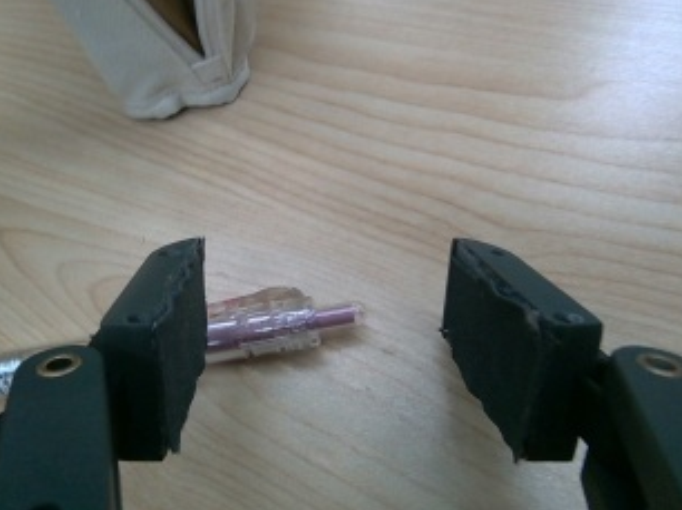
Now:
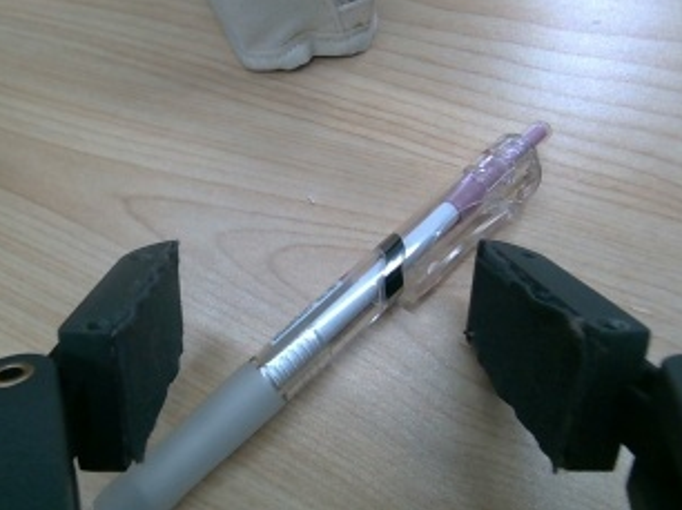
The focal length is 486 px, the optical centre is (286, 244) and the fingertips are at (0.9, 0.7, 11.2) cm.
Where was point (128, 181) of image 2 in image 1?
[7, 215]
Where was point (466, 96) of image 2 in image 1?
[305, 144]
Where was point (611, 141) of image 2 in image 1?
[419, 188]
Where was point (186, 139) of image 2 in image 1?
[63, 179]
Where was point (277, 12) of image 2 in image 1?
[134, 71]
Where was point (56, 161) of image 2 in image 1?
out of view
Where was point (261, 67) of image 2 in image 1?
[138, 117]
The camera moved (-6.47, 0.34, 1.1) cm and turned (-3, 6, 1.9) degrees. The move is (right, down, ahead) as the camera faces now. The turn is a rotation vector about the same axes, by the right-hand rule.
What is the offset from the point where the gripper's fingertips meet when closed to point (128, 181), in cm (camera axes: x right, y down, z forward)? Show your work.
Match in image 1: (7, 215)
Lens distortion: small
Corrected for the turn = (7, 215) rotated by (3, -6, -1.9) degrees = (-68, 197)
Parallax in x = -68 − 128 = -196 px
Pixels from centre = -68 − 286 = -354 px
Depth = (focal length × move right − pixels from centre × move ahead) ÷ parallax = (486 × (-6.47) − (-354) × 1.1) ÷ (-196) = (-3144.42 − (-389.4)) ÷ (-196) = -2755.02 ÷ (-196) = 14.1 cm
Right of the camera = (x − centre x) × depth ÷ focal length = (128 − 286) × 14.1 ÷ 486 = -4.6 cm
Down from the camera = (y − centre y) × depth ÷ focal length = (181 − 244) × 14.1 ÷ 486 = -1.8 cm
Offset = (right, down, depth) − fingertips = (-4.6, -1.8, 14.1) − (0.9, 0.7, 11.2) = (-5.5, -2.5, 2.9) cm
Would the fingertips close on that exact spot? no
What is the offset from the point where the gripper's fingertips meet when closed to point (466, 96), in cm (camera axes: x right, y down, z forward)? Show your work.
Match in image 1: (305, 144)
Lens distortion: small
Corrected for the turn = (305, 144) rotated by (3, -6, -1.9) degrees = (250, 117)
Parallax in x = 250 − 466 = -216 px
Pixels from centre = 250 − 286 = -36 px
Depth = (focal length × move right − pixels from centre × move ahead) ÷ parallax = (486 × (-6.47) − (-36) × 1.1) ÷ (-216) = (-3144.42 − (-39.6)) ÷ (-216) = -3104.82 ÷ (-216) = 14.4 cm
Right of the camera = (x − centre x) × depth ÷ focal length = (466 − 286) × 14.4 ÷ 486 = 5.3 cm
Down from the camera = (y − centre y) × depth ÷ focal length = (96 − 244) × 14.4 ÷ 486 = -4.4 cm
Offset = (right, down, depth) − fingertips = (5.3, -4.4, 14.4) − (0.9, 0.7, 11.2) = (4.4, -5.1, 3.2) cm
Would the fingertips close on that exact spot? no
